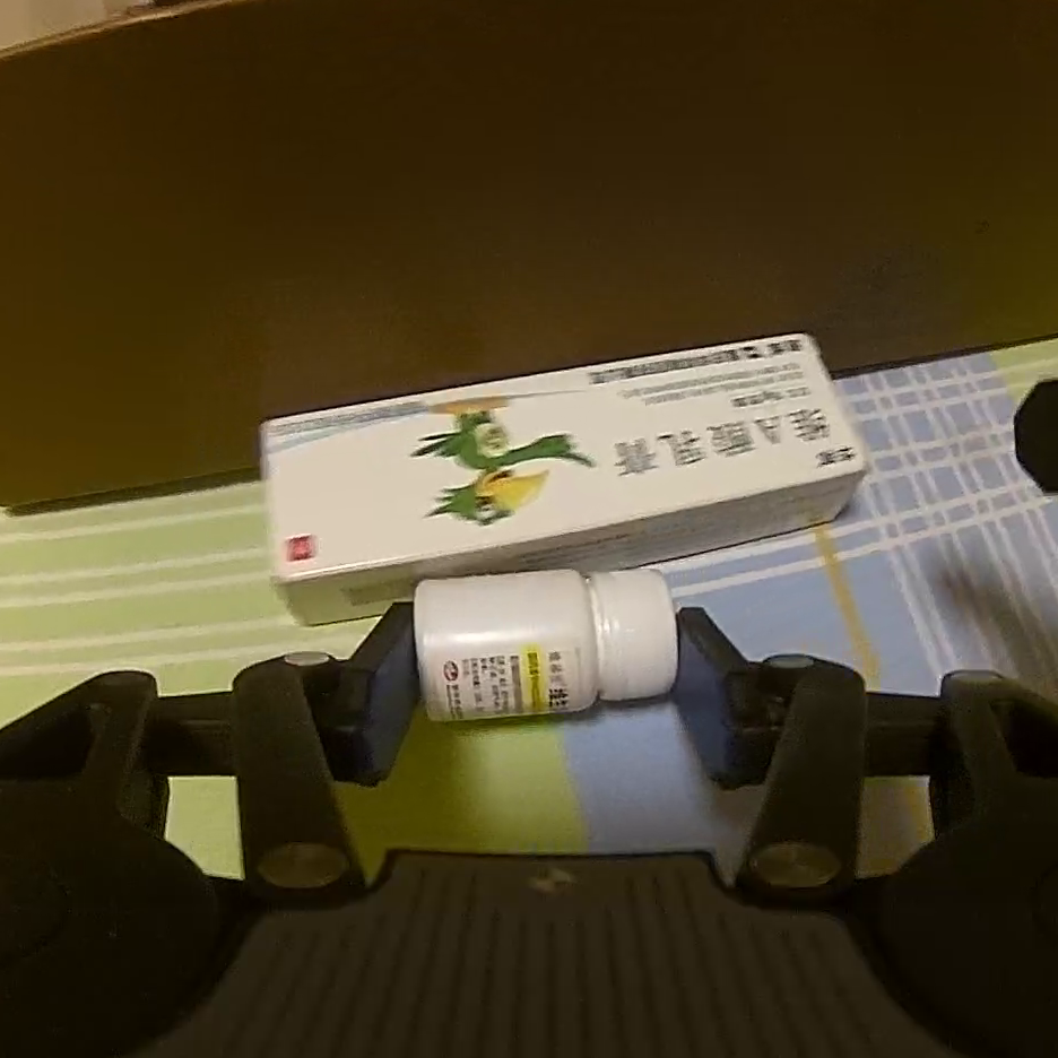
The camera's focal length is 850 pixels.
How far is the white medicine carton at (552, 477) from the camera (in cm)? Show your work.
Physical span ~ 12.6 cm
Edges: (266, 524), (856, 429)
Apparent span = sqrt((856 - 266)**2 + (524 - 429)**2) = 598 px
Distance = focal length * physical span / apparent span = 850 * 12.6 / 598 = 17.9 cm
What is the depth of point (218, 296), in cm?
14.1
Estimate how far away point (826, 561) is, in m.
0.19
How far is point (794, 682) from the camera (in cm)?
10.6
